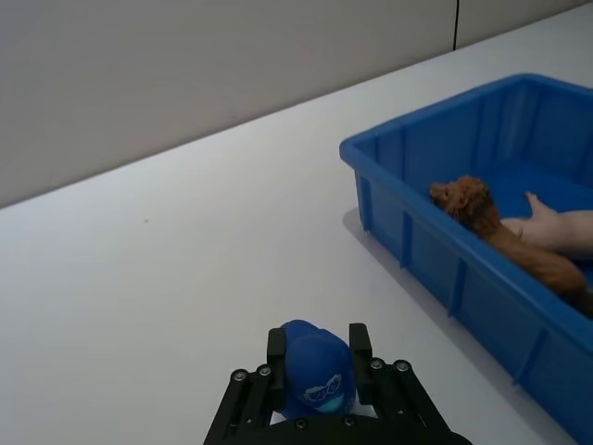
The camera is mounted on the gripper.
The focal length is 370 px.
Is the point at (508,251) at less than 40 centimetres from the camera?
yes

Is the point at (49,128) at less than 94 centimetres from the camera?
yes

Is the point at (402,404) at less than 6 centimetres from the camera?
no

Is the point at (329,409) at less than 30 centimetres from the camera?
yes

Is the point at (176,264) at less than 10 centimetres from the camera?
no

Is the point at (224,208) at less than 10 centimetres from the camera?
no

